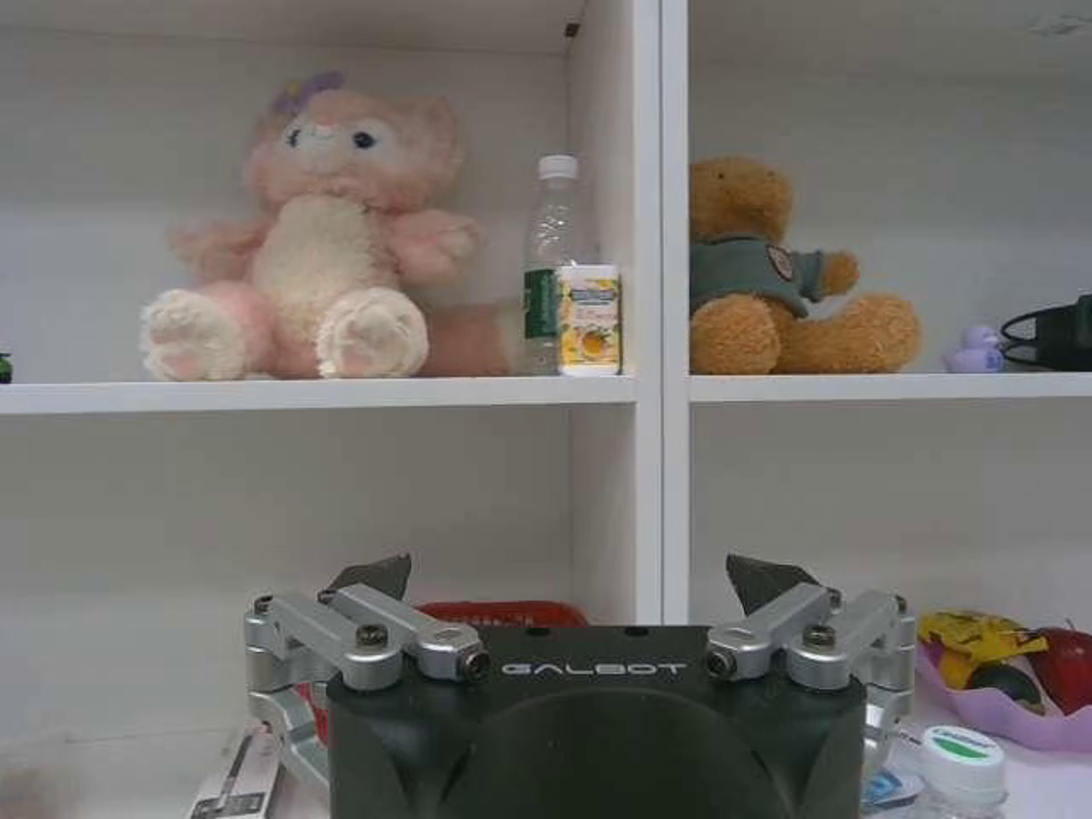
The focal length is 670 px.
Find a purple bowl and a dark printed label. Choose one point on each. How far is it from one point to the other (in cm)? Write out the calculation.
Purple bowl: at (983, 708), depth ~ 61.1 cm
Dark printed label: at (540, 294), depth ~ 53.5 cm
Gap in the image plane ~ 55.1 cm
Depth gap = 61.1 - 53.5 = 7.6 cm
Total distance = sqrt(gap in the image plane**2 + depth gap**2) = sqrt(55.1**2 + 7.6**2) = 55.6 cm
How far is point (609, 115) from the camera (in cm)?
50.7
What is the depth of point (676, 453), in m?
0.46
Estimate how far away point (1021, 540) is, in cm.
77.6
